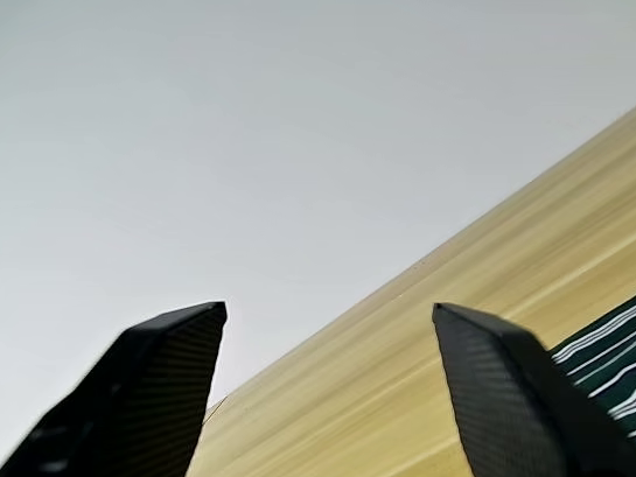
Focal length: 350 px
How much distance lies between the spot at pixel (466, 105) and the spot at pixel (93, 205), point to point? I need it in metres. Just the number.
0.644
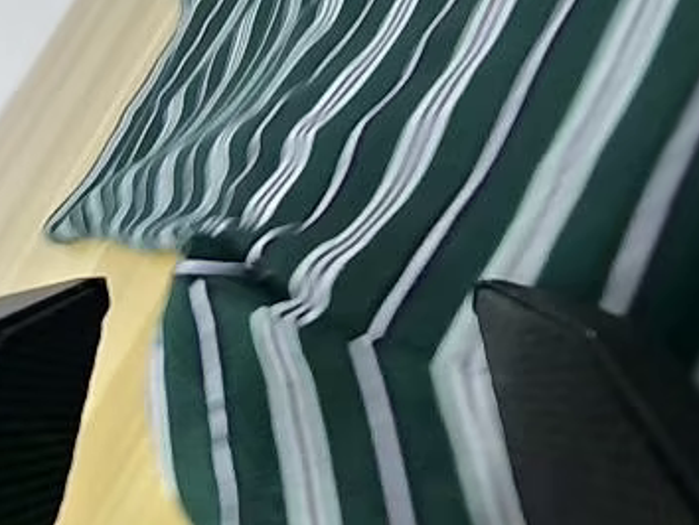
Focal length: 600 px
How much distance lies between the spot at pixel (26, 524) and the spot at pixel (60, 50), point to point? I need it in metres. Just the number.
0.581
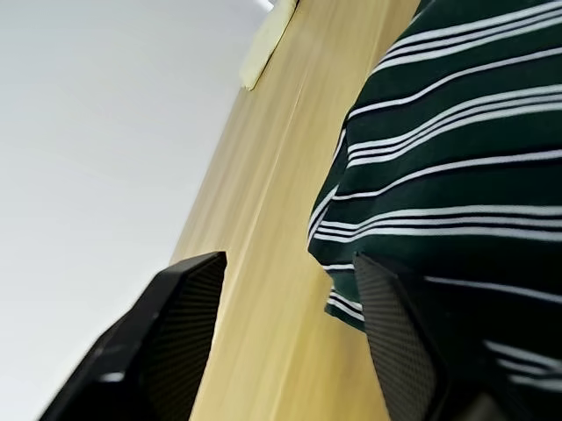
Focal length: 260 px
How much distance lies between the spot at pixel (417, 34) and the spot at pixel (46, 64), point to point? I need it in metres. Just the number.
0.637
